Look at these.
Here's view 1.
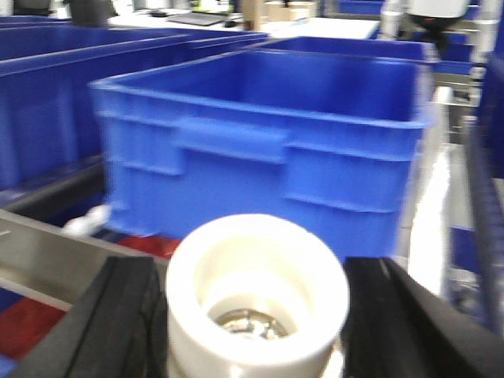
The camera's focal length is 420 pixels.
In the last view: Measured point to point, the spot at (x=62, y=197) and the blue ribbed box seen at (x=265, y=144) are 0.32 m apart.
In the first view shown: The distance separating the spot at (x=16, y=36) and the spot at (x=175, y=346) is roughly 0.95 m.
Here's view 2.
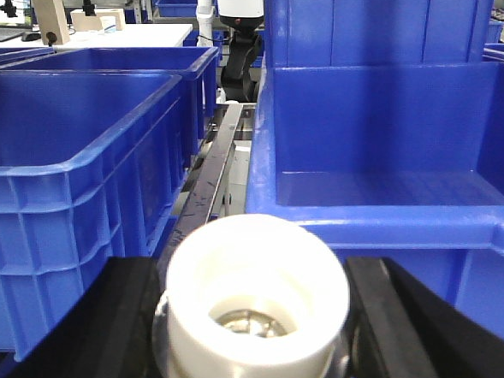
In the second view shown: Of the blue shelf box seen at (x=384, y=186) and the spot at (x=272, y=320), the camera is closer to the spot at (x=272, y=320).
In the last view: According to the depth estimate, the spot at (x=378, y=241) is 0.22 m from the camera.
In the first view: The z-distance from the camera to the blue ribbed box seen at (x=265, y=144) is 0.36 m.
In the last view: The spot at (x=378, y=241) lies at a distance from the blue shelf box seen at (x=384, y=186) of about 0.42 m.
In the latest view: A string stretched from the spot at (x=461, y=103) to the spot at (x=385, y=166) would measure 0.14 m.
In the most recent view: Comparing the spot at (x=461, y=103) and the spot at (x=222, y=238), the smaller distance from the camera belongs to the spot at (x=222, y=238).
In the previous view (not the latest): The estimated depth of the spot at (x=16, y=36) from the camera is 0.85 m.
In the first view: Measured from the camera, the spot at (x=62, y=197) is 0.55 m away.
